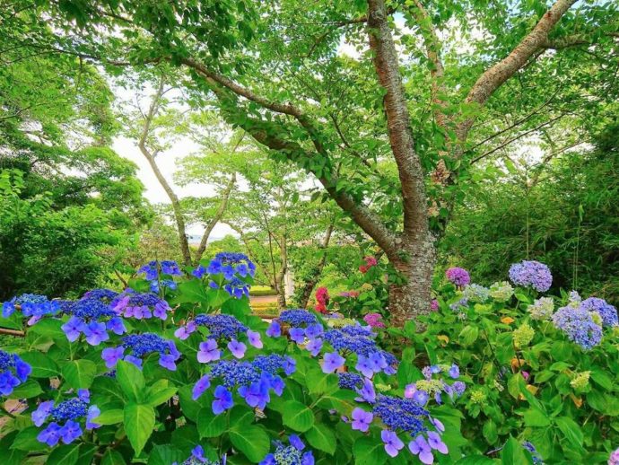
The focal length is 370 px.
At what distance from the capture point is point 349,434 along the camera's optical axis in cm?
81

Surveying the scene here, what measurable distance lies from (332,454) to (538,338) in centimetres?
113

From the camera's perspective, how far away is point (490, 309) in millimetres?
1609

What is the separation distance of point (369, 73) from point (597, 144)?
2335 mm

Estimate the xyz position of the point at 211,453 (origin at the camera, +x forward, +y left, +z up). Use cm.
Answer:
(66, 18, -40)

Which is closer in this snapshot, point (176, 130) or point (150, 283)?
point (150, 283)

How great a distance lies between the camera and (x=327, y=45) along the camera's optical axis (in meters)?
2.95

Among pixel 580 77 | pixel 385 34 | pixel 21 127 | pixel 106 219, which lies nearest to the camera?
pixel 385 34

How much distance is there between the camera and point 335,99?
279cm

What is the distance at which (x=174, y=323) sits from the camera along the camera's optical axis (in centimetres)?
119

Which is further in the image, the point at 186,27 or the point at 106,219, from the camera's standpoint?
the point at 106,219

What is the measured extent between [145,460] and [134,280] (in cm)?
70

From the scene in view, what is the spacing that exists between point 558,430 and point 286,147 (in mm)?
1723

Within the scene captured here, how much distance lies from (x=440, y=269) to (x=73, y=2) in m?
3.40

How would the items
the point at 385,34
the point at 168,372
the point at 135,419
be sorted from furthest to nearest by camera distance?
the point at 385,34, the point at 168,372, the point at 135,419

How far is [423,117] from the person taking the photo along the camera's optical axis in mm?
2121

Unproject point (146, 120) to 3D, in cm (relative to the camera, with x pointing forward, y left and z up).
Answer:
(1175, 517, 354)

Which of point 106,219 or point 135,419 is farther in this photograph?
point 106,219

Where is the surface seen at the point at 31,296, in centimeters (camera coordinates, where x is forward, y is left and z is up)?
(99, 74, -17)

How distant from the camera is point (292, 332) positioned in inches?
39.5

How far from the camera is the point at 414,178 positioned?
6.93 feet

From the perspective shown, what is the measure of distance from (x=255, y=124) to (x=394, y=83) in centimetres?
84

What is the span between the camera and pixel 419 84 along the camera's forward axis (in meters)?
4.16
